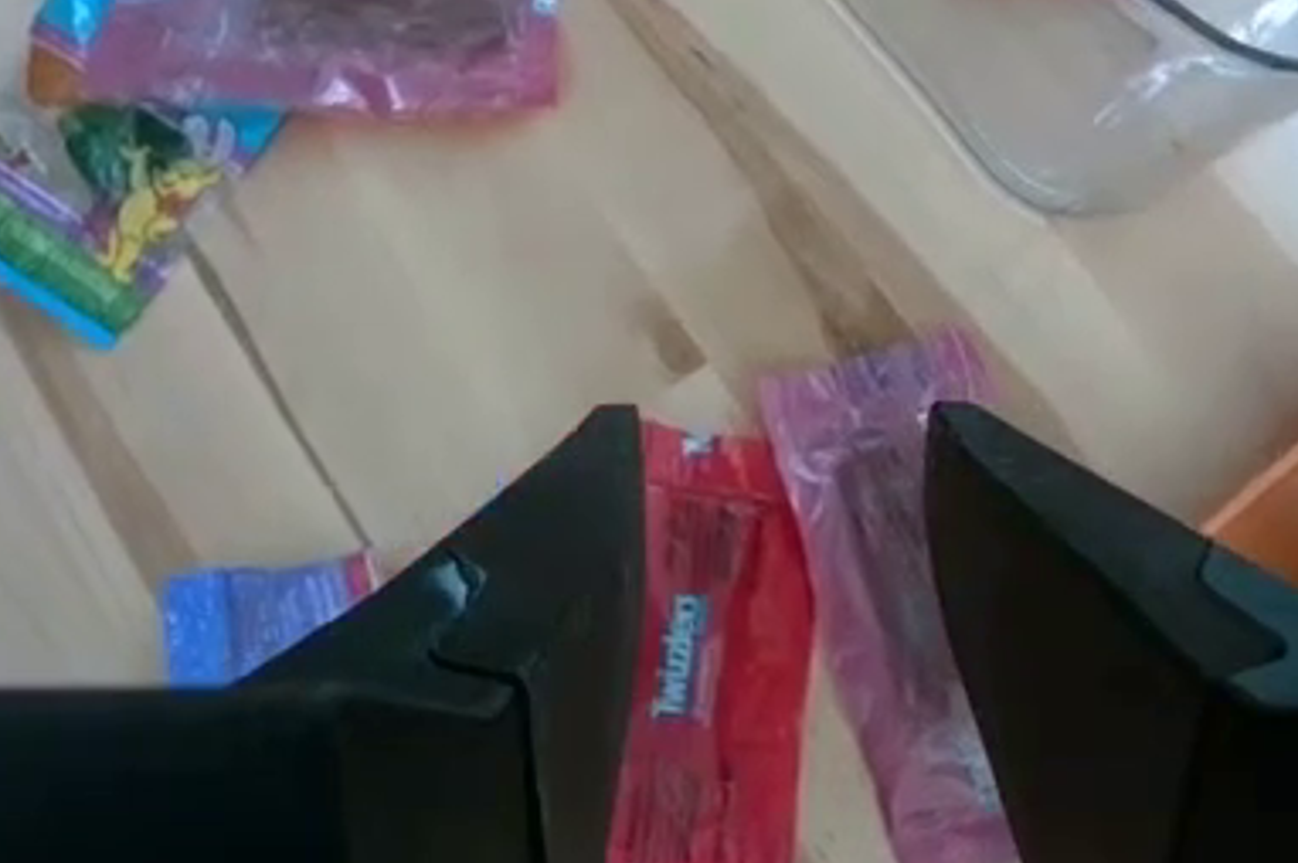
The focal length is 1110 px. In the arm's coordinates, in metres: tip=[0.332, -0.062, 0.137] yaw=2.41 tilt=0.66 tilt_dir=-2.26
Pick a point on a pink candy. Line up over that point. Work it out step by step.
Pink candy: pixel (881, 569)
Going straight down, the gripper lands at: (780, 554)
Offset right in the image ≈ 0.023 m
Offset up in the image ≈ -0.003 m
Image right, in the arm's axes = (cos(yaw), sin(yaw)) = (cos(2.41), sin(2.41)) = (-0.744, 0.668)
Image up, in the arm's axes = (-sin(yaw), cos(yaw)) = (-0.668, -0.744)
Move = offset right × image right + offset up × image up = 0.023 × (-0.744, 0.668) + (-0.003) × (-0.668, -0.744) = (-0.015, 0.018) m
Goal = tip + move = (0.332, -0.062) + (-0.015, 0.018) = (0.317, -0.044) m
Length of the move = √((-0.015)² + 0.018²) = 0.023 m
Lined up before moving (within 0.02 m)? 0.023 ≥ 0.02, so no
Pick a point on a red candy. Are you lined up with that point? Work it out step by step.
Red candy: pixel (708, 660)
Going straight down, the gripper lands at: (780, 554)
Offset right in the image ≈ -0.015 m
Offset up in the image ≈ -0.022 m
Image right, in the arm's axes = (cos(yaw), sin(yaw)) = (cos(2.41), sin(2.41)) = (-0.744, 0.668)
Image up, in the arm's axes = (-sin(yaw), cos(yaw)) = (-0.668, -0.744)
Move = offset right × image right + offset up × image up = -0.015 × (-0.744, 0.668) + (-0.022) × (-0.668, -0.744) = (0.026, 0.006) m
Goal = tip + move = (0.332, -0.062) + (0.026, 0.006) = (0.358, -0.056) m
Length of the move = √(0.026² + 0.006²) = 0.027 m
Lined up (within 0.02 m)? 0.027 ≥ 0.02, so no
